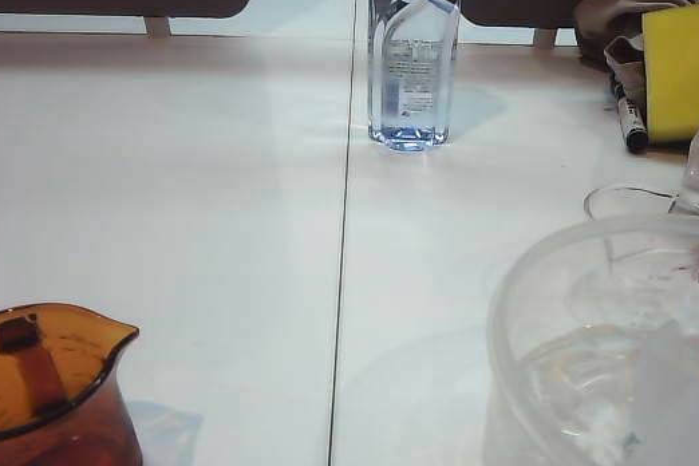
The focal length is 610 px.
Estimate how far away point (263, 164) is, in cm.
42.4
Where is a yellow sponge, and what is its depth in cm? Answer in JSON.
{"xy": [694, 42], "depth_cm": 44.9}
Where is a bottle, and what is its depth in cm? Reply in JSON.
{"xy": [414, 11], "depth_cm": 39.1}
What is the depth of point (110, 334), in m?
0.204
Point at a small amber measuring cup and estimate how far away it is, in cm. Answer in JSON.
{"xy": [51, 459], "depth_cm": 18.2}
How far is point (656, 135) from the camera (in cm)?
45.2
